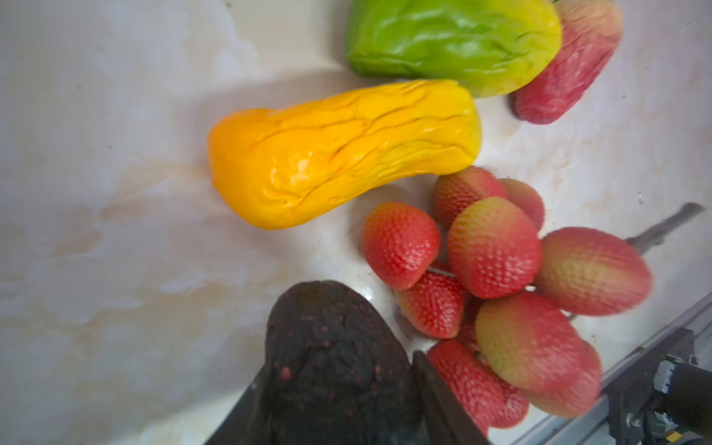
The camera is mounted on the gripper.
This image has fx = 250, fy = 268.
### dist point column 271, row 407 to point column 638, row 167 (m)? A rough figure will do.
around 0.40 metres

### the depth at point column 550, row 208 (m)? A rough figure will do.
around 0.21 metres

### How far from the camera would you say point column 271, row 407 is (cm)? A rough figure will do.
around 7 centimetres

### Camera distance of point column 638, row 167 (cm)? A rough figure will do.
around 27 centimetres

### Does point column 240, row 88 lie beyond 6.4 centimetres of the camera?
yes

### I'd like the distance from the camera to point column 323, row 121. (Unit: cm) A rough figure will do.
around 8 centimetres

